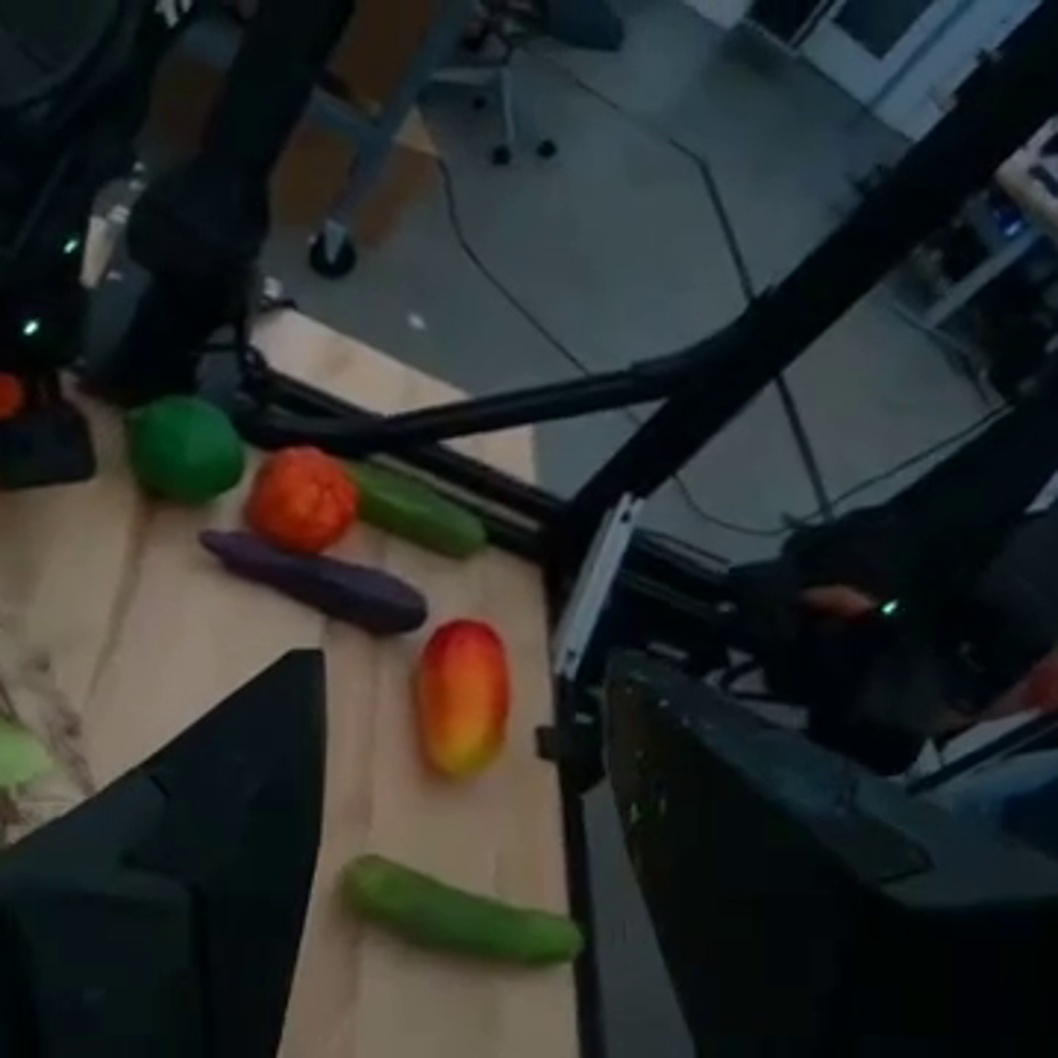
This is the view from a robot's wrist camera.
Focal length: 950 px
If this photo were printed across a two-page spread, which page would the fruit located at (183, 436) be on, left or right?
Left.
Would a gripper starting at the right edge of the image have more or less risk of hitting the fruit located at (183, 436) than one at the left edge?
Less.
